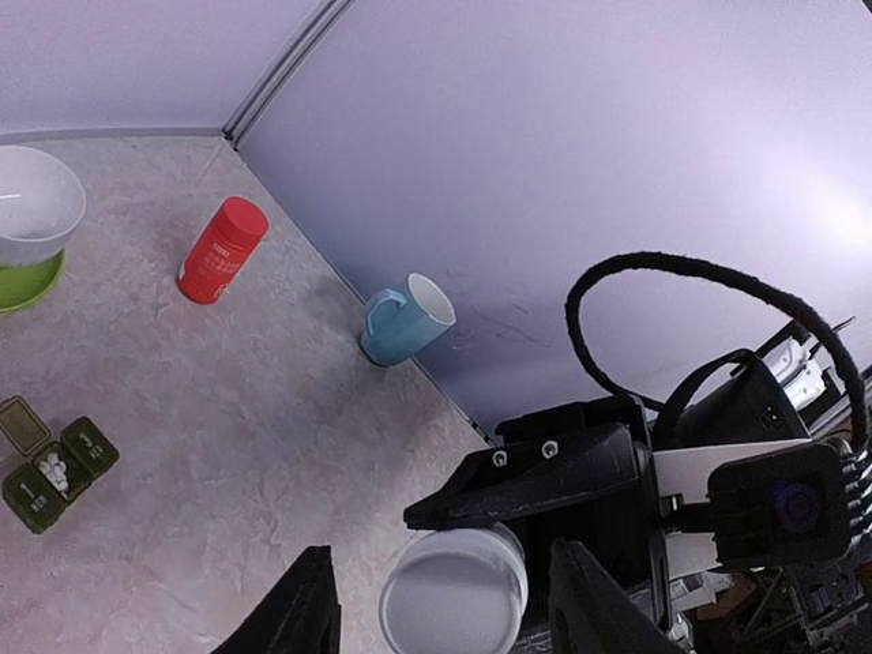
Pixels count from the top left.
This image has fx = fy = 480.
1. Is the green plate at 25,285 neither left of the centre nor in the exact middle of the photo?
No
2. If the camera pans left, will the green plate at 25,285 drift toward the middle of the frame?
Yes
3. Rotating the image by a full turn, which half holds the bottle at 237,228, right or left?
Left
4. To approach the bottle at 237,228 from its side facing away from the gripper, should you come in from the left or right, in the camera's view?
Left
